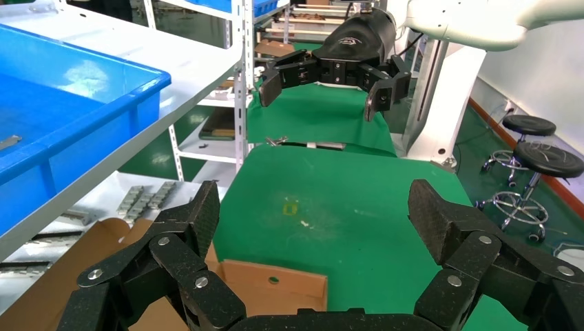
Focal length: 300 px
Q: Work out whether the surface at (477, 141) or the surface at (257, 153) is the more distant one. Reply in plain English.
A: the surface at (477, 141)
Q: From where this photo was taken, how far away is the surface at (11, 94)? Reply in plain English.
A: The surface at (11, 94) sits about 0.4 m away.
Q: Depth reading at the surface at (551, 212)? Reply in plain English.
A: That's 2.1 m.
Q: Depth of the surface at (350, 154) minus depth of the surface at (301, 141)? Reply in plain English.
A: About -0.5 m.
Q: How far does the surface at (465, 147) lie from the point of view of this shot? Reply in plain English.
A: 2.8 m or so.
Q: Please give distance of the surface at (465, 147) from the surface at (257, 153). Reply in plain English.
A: Estimated: 2.6 m.
